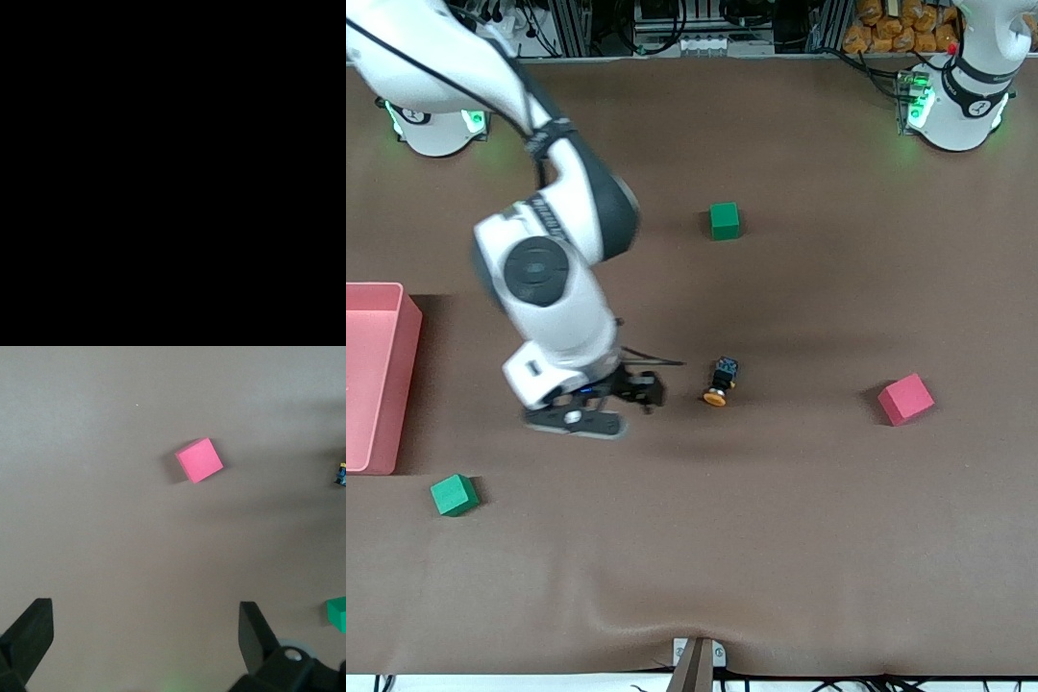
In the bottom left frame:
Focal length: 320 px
Input: How far left or right should I steer the arm to line up with the red cube at (197, 460), in cm? Positive means right.
Output: 6.4
Input: Report the red cube at (197, 460)'s offset above or below the gripper's aim line in the gripper frame. Answer in cm. Positive means down.
Output: -9.4
Input: If I'm looking through this camera, how far away is the red cube at (197, 460), in cm?
Output: 54.9
